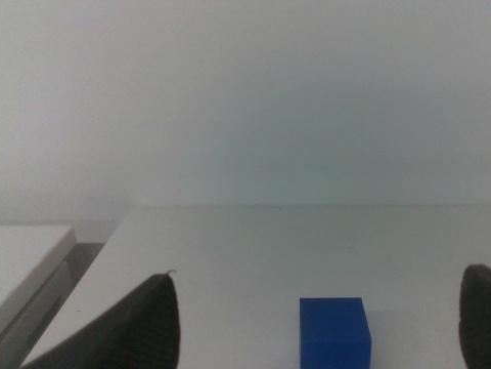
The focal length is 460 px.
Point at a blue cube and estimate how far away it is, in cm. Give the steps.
Pixel: (335, 331)
Opposite edges: (300, 333), (368, 333)
Apparent span = 368 − 300 = 68 px
Physical span ≈ 4.9 cm
Depth = focal length × physical span / apparent span = 460 × 4.9 / 68 = 33.1 cm
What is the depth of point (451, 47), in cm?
56.9
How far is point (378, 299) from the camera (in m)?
0.45
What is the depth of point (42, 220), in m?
0.66
